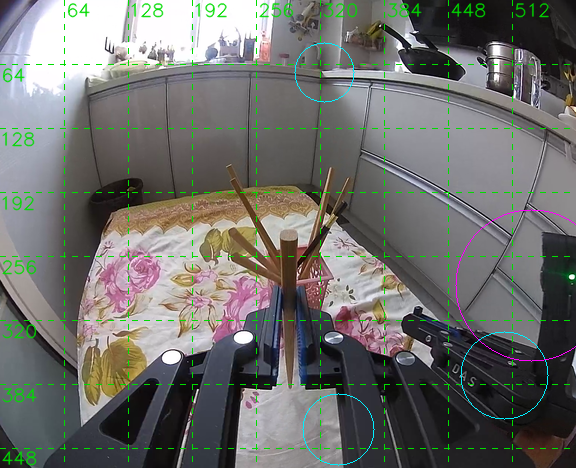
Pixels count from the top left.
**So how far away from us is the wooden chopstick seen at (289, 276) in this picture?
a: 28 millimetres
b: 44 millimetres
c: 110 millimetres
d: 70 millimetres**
c: 110 millimetres

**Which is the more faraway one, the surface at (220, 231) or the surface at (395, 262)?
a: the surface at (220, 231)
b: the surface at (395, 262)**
b: the surface at (395, 262)

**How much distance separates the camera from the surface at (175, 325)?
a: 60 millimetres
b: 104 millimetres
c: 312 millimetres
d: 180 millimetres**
c: 312 millimetres

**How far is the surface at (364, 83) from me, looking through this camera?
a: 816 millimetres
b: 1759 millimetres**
a: 816 millimetres

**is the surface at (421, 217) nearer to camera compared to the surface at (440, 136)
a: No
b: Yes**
a: No

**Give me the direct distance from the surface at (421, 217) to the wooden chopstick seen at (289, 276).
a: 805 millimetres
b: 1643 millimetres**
a: 805 millimetres

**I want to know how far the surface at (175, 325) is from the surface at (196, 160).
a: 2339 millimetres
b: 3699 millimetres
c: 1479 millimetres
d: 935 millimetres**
d: 935 millimetres

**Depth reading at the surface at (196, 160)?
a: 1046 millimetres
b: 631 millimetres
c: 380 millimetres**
a: 1046 millimetres

